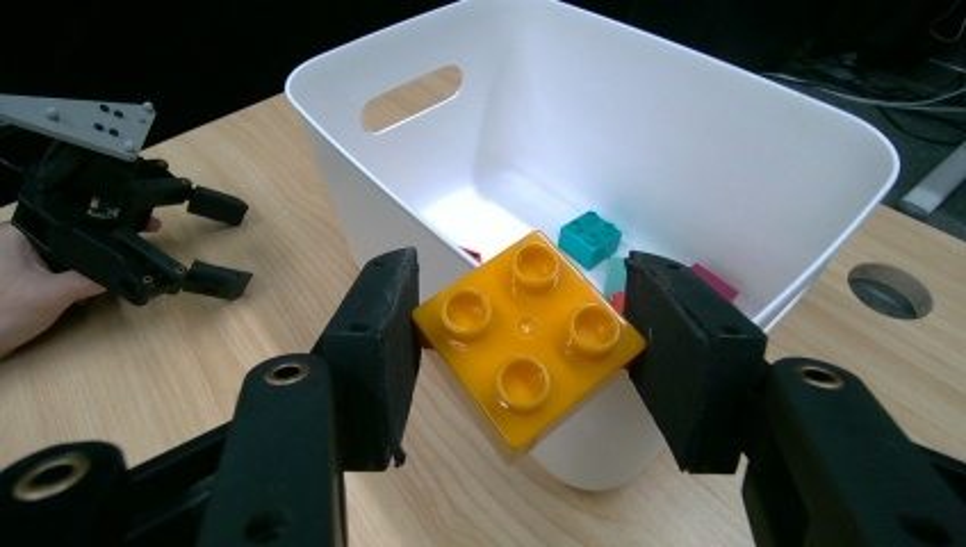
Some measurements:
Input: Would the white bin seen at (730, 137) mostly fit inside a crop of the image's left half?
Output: no
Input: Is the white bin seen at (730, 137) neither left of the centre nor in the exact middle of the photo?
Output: yes
